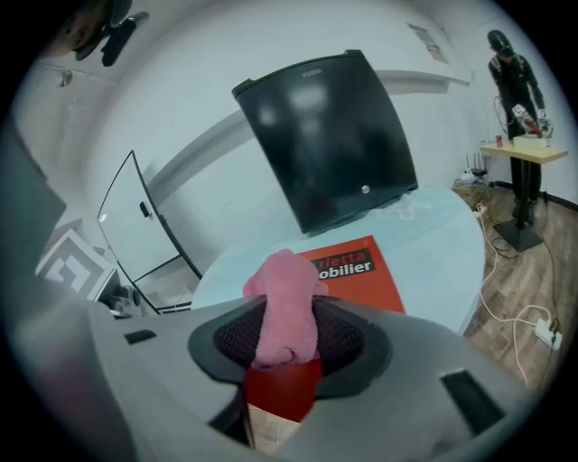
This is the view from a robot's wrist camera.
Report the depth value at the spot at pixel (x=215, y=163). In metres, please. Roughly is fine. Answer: 0.89 m
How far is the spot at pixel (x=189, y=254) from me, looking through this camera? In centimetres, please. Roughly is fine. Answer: 117 cm
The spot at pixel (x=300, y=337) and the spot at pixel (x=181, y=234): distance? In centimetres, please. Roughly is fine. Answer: 145 cm
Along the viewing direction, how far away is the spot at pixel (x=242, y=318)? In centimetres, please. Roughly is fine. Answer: 7 cm
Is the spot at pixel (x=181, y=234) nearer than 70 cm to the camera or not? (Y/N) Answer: N
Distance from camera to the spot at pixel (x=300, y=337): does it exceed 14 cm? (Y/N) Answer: N
